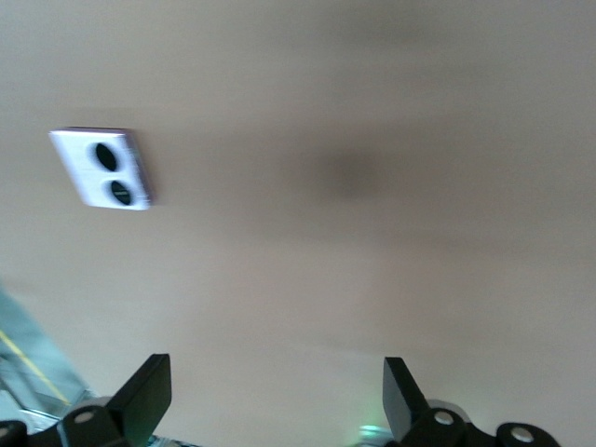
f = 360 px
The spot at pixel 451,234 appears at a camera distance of 33.1 cm.
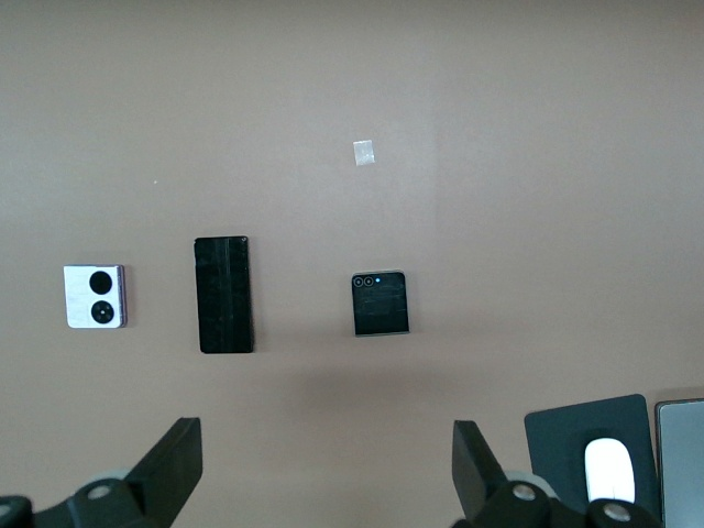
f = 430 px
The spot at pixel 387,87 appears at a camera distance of 54.0 cm.
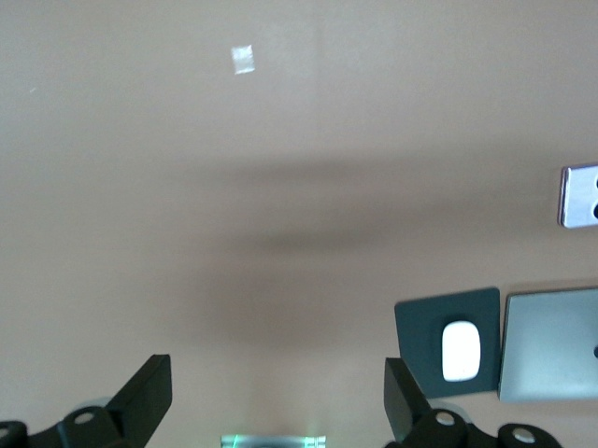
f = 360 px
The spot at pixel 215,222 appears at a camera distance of 52.7 cm.
